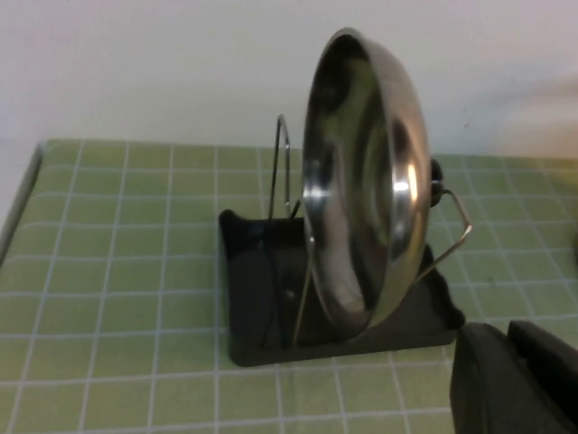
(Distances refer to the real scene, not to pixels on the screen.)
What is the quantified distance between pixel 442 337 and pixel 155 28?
1.331 feet

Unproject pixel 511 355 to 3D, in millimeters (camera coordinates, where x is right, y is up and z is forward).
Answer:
(39, -23, 94)

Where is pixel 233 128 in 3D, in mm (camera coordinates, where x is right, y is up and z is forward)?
(-62, 113, 647)

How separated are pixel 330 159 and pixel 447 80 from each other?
22.2cm

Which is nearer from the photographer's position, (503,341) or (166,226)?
(503,341)

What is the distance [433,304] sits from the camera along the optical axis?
1.695 ft

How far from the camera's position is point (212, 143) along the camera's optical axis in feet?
2.167

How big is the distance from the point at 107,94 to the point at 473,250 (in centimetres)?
43.1

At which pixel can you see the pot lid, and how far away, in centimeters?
(366, 190), 43.8 centimeters

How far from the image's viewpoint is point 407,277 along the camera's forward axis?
1.163 ft

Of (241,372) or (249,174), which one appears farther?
(249,174)

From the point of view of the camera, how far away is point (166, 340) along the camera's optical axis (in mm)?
463

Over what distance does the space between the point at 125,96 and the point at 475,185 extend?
41.9cm

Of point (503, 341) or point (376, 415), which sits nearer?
point (503, 341)

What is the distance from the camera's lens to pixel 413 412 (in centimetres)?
43.8

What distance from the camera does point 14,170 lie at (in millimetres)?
603

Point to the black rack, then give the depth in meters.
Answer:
(272, 299), 0.505 meters

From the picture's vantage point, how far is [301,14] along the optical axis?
1.783 feet

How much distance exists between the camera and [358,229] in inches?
17.61
